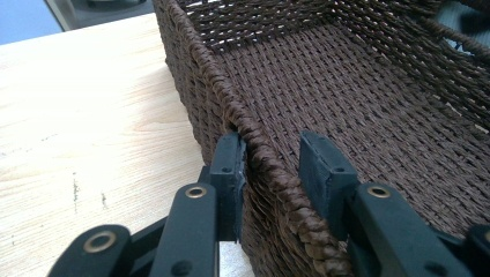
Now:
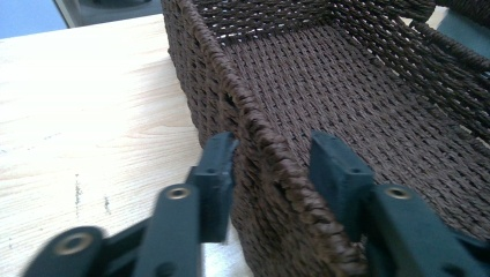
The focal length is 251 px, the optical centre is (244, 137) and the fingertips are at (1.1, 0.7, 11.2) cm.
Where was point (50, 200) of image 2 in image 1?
[49, 198]
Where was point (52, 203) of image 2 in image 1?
[51, 201]
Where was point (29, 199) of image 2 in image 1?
[29, 198]
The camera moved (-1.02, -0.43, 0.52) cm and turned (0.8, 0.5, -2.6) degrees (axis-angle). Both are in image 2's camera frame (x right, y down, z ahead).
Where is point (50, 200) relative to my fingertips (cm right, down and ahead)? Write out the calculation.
Match in image 1: (49, 198)
Lens distortion: small
With the camera's turn undone = (49, 198) rotated by (-0.8, -0.5, 2.6) degrees = (42, 193)
Parallax in x = 42 − 50 = -8 px, too small to triangulate
Depth ≈ 19.7 cm
Right of the camera ≈ -15.4 cm
Down from the camera ≈ 5.0 cm
From the fingertips = (right, down, depth) − fingertips = (-15.4, 5.0, 19.7) − (1.1, 0.7, 11.2) = (-16.5, 4.3, 8.5) cm
Would closing now pinch that exact spot? no
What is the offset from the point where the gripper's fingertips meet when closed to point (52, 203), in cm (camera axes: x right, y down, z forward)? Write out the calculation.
Match in image 1: (51, 201)
Lens distortion: small
With the camera's turn undone = (51, 201) rotated by (-0.8, -0.5, 2.6) degrees = (44, 196)
Parallax in x = 44 − 52 = -8 px, too small to triangulate
Depth ≈ 19.5 cm
Right of the camera ≈ -15.1 cm
Down from the camera ≈ 5.2 cm
From the fingertips = (right, down, depth) − fingertips = (-15.1, 5.2, 19.5) − (1.1, 0.7, 11.2) = (-16.2, 4.5, 8.3) cm
Would closing now pinch that exact spot? no
